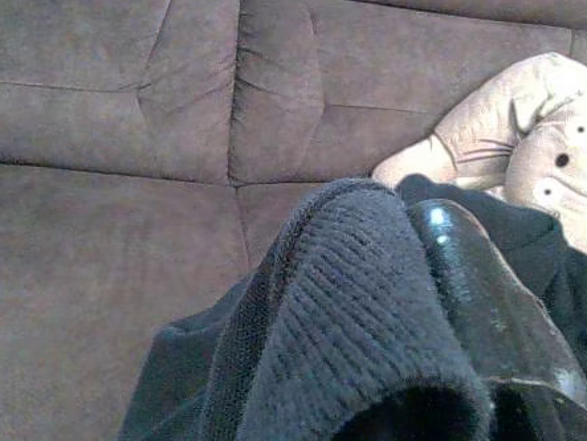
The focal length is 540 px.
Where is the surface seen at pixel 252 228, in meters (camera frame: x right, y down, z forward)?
(-0.063, 0.013, 0.833)

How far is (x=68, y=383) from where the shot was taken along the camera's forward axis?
1.827 ft

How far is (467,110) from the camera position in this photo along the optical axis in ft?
2.90

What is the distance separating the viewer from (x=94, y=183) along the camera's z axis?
82.5 centimetres

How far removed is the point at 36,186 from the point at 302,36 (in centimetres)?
46.8

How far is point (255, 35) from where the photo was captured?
878 millimetres

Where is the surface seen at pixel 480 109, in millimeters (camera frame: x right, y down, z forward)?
(307, -182, 865)

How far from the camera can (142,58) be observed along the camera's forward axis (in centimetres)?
82.8

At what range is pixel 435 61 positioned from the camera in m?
0.90

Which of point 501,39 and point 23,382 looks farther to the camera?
point 501,39

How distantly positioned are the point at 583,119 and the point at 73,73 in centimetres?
75.5

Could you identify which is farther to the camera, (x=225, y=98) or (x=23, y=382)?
(x=225, y=98)

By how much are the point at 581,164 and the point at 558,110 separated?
4.04 inches

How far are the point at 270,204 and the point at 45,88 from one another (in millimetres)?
375

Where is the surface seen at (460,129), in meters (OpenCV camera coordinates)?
(0.276, -0.151, 0.874)

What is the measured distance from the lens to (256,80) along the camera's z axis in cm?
88.8

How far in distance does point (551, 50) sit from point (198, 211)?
2.277ft

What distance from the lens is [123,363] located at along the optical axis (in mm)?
582

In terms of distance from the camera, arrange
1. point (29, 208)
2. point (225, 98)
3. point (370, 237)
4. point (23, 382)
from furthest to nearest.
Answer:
1. point (225, 98)
2. point (29, 208)
3. point (23, 382)
4. point (370, 237)

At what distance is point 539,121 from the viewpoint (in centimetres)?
82.0

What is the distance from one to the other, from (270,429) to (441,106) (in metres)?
0.91

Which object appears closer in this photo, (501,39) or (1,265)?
(1,265)

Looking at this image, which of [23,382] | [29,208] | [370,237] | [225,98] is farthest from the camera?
[225,98]
